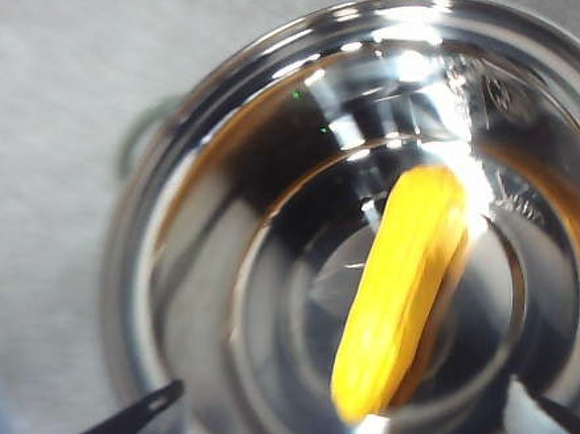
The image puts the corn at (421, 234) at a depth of 0.29 m.
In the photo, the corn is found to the right of the gripper.
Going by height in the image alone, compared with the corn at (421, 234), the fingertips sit lower.
